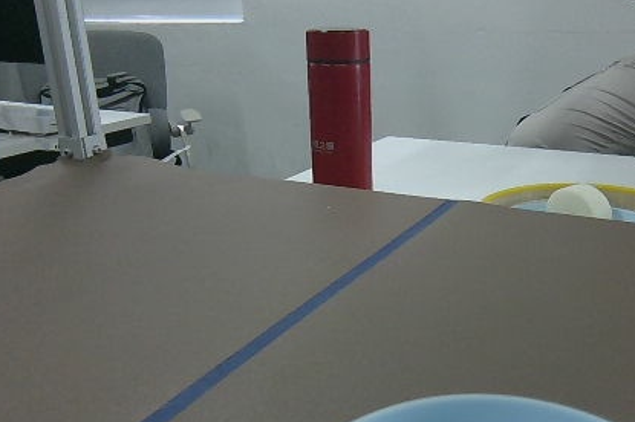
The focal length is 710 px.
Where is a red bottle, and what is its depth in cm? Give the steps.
Location: (337, 55)
Edge pixels: (309, 110), (369, 109)
Apparent size = sqrt((369 - 309)**2 + (110 - 109)**2) = 60 px
Real size ~ 6.0 cm
Depth = focal length * real size / apparent size = 710 * 6.0 / 60 = 71.0 cm
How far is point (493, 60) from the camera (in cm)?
238.8
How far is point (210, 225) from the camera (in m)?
0.527
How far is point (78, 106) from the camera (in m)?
0.680
